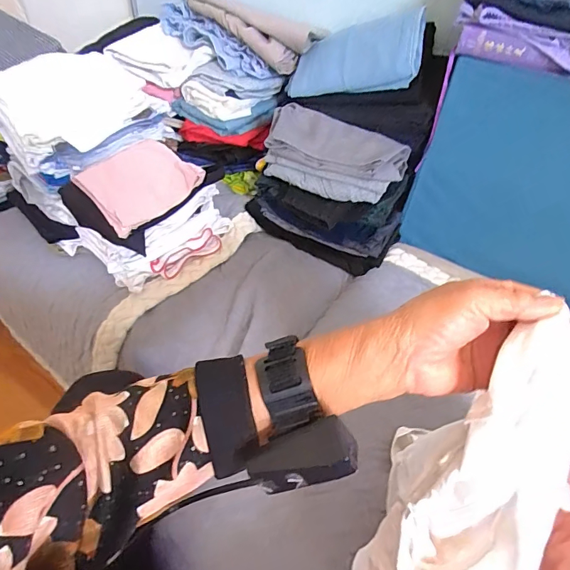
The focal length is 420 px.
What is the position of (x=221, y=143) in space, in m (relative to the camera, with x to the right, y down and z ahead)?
(-0.135, -0.300, 0.891)

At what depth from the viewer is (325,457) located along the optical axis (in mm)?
258

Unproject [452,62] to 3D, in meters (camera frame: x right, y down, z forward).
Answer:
(0.273, -0.363, 0.687)

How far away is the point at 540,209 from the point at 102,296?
2.557ft

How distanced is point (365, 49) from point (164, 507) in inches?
30.57

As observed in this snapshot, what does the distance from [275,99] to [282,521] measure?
80.1cm

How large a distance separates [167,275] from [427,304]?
0.52 meters

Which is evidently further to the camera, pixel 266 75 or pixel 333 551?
pixel 266 75

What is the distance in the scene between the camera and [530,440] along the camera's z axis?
0.27 metres

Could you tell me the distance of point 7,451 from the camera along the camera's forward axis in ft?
0.78

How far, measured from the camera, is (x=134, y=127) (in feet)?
2.61

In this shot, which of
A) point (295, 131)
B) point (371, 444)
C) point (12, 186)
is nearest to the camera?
point (371, 444)

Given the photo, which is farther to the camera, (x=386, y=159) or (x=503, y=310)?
(x=386, y=159)

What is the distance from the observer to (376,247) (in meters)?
0.76

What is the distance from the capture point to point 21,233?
817mm

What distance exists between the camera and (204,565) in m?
0.45

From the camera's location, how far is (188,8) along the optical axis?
93.7 cm

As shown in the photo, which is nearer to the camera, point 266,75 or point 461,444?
point 461,444

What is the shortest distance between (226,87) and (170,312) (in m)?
0.49

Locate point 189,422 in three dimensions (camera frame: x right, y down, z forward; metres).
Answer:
(-0.062, 0.090, 0.276)

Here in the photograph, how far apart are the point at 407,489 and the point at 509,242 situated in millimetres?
627

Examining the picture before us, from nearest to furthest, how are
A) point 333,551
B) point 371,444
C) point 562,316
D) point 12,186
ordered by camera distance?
point 562,316 → point 333,551 → point 371,444 → point 12,186

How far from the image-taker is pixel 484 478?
291 mm
